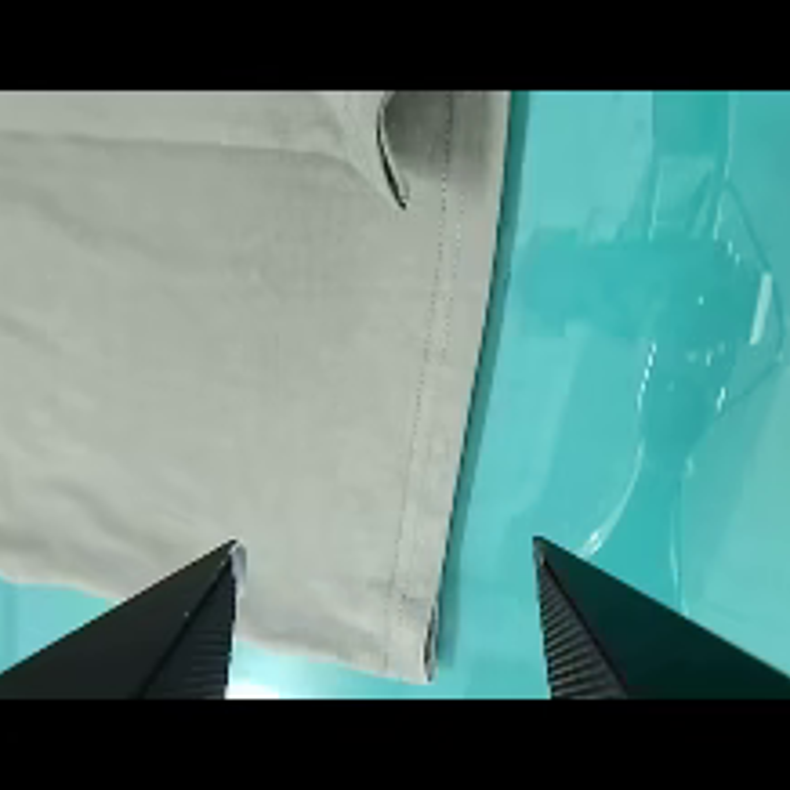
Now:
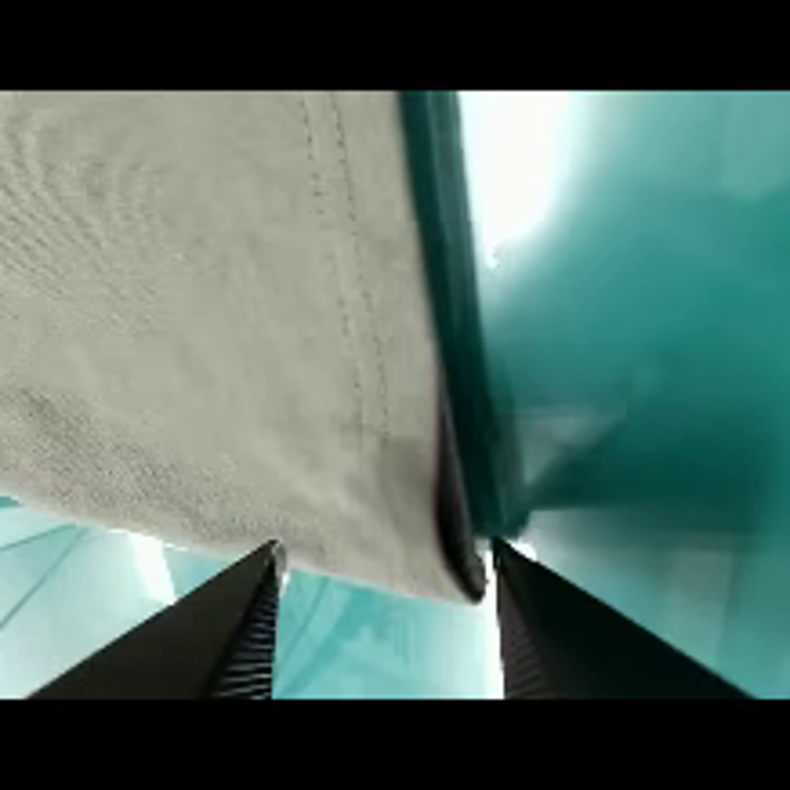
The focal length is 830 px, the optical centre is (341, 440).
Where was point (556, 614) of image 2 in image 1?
on the gripper
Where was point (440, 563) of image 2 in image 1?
[427, 660]
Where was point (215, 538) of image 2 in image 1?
[272, 638]
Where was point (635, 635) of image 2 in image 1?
on the gripper
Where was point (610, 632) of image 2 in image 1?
on the gripper
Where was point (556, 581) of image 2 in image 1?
on the gripper
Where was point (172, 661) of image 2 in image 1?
on the gripper
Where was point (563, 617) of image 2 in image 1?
on the gripper
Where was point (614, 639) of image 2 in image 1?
on the gripper
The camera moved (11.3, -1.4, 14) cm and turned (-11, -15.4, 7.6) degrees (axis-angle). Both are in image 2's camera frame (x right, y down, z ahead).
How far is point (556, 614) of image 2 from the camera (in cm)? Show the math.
Same point in image 1: it moves with the camera, so can't triangulate
Estimated depth ≈ 13.9 cm
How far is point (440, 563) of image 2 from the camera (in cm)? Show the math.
Same point in image 1: (427, 660)
Lens distortion: small
With the camera's turn undone = (427, 660) rotated by (11, 15.4, -7.6) degrees = (678, 476)
Parallax in x = 678 − 440 = 238 px
Pixels from centre = 678 − 341 = 337 px
Depth = (focal length × move right − pixels from centre × move ahead) ÷ parallax = (830 × 11.3 − 337 × 14) ÷ 238 = (9379 − 4718) ÷ 238 = 4661 ÷ 238 = 19.6 cm
